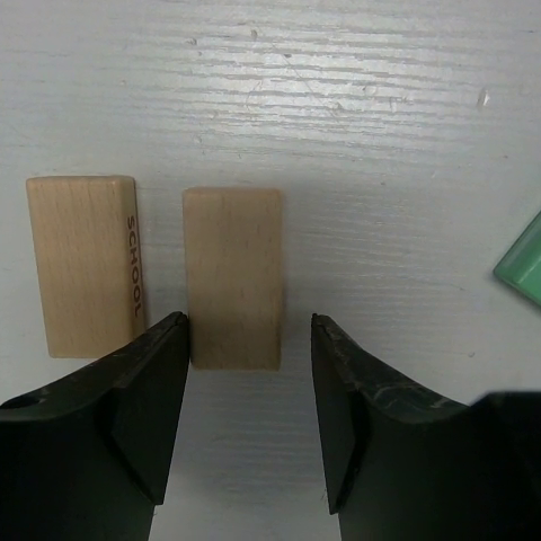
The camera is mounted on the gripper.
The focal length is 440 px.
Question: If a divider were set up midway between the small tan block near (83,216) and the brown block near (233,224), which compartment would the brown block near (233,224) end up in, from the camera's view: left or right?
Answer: right

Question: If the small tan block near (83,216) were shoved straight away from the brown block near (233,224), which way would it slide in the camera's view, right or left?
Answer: left

